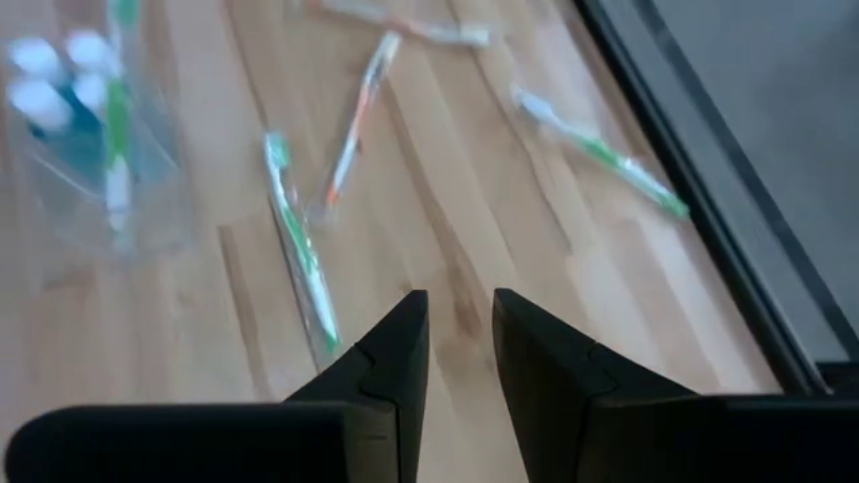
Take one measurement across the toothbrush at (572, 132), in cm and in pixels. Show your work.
True size: about 19.9 cm
Edge pixels: (511, 90), (687, 211)
Size in pixels = sqrt((687 - 511)^2 + (211 - 90)^2) = 214 px
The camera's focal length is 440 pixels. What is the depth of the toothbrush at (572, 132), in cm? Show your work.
Distance = focal length * true size / size in pixels = 440 * 19.9 / 214 = 40.9 cm
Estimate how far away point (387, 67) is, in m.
0.410
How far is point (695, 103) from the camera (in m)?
1.582
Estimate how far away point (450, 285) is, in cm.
35.5
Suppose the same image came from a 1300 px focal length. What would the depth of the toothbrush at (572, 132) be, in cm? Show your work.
Distance = focal length * true size / size in pixels = 1300 * 19.9 / 214 = 120.9 cm
